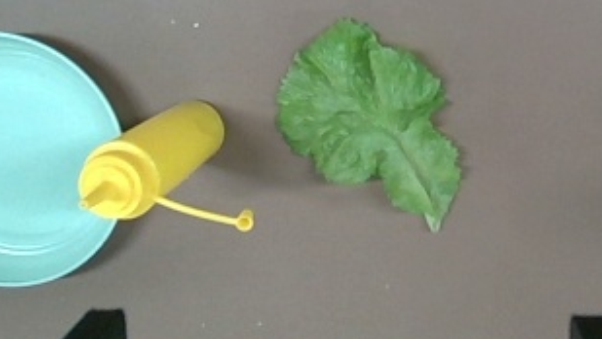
Along the viewing direction, how far away is the leaf at pixel [357, 98]?
0.556 m

The leaf at pixel [357, 98]: how wide?
0.141 m

need distance the leaf at pixel [357, 98] to the yellow squeeze bottle at pixel [129, 176]
0.181 m

Please report the distance between the lens and the yellow squeeze bottle at pixel [129, 176].
0.428 m

